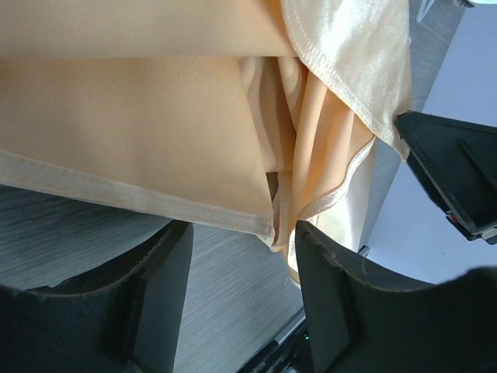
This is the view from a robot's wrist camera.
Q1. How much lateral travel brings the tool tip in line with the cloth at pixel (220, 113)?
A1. The side offset from the fingertips to the cloth at pixel (220, 113) works out to 0.008 m to the left.

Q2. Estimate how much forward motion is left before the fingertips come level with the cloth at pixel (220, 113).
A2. In the gripper's forward direction, the gap from the tips to the cloth at pixel (220, 113) measures 0.020 m.

